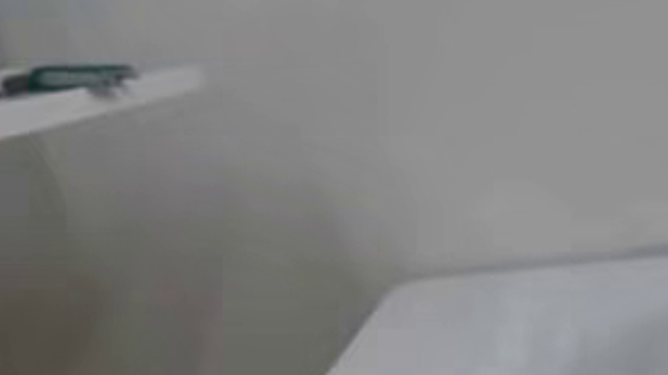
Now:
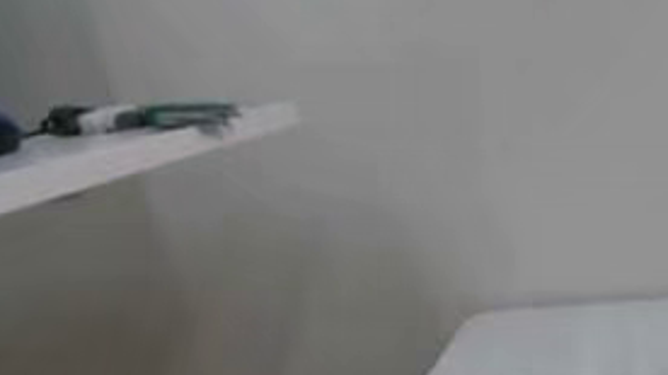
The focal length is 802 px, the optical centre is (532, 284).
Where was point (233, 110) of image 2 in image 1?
[129, 71]
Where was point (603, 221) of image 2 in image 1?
[526, 186]
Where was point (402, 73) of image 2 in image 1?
[316, 36]
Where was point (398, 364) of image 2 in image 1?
[322, 337]
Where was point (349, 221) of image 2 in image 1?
[266, 191]
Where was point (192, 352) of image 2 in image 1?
[105, 331]
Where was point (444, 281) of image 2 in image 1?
[366, 251]
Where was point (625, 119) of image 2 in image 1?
[545, 82]
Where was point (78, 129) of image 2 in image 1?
out of view
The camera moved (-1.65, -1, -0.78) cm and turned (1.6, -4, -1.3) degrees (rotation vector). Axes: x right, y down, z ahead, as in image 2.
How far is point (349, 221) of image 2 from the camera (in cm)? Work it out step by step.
Same point in image 1: (266, 191)
Lens distortion: small
Corrected for the turn = (266, 191) rotated by (-1.6, 4, 1.3) degrees = (329, 210)
Shift in x = 329 - 349 = -20 px
Pixels from centre = 329 - 532 = -203 px
Depth = (focal length * move right - pixels from centre * move ahead) / shift = (802 * (-1.65) - (-203) * (-0.78)) / (-20) = (-1323.3 - 158.34) / (-20) = -1481.64 / (-20) = 74.1 cm
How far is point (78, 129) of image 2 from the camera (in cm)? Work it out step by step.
Same point in image 1: out of view, so can't triangulate
Estimated depth: about 59.1 cm
